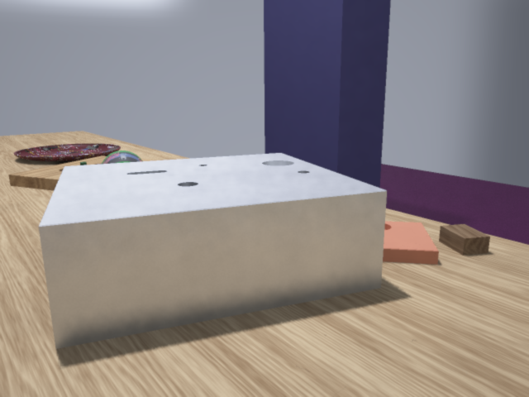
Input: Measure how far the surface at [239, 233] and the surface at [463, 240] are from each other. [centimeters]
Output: 19.5 cm.
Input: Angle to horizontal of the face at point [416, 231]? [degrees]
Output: 0°.
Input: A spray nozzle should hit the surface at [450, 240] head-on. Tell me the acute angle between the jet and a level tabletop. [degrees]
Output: 0°.
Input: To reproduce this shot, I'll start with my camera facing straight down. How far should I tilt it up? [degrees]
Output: 76°.
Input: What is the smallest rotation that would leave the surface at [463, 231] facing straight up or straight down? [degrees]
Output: 1°.
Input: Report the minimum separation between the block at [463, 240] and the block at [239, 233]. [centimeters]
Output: 9.3 cm.
